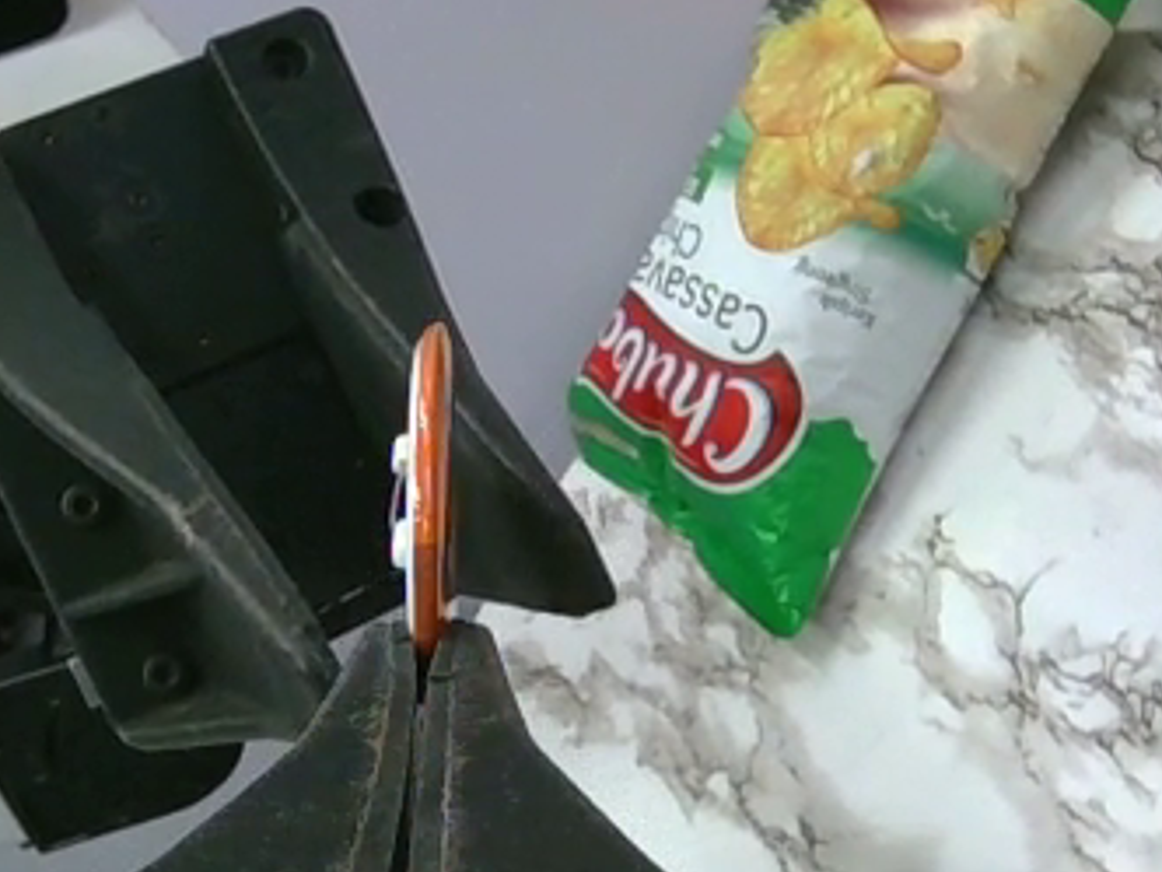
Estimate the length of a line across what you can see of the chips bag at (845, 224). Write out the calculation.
Actual size ≈ 11.4 cm
Edge pixels: (709, 152), (974, 293)
Apparent size = √((974 − 709)² + (293 − 152)²) = 300 px
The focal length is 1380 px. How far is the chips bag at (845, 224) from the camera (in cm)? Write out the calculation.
Depth = focal length × actual size ÷ apparent size = 1380 × 11.4 ÷ 300 = 52.4 cm
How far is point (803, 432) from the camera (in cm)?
50.1
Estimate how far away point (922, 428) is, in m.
0.53
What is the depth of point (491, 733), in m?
0.11
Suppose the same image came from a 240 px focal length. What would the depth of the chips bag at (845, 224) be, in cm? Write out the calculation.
Depth = focal length × actual size ÷ apparent size = 240 × 11.4 ÷ 300 = 9.1 cm
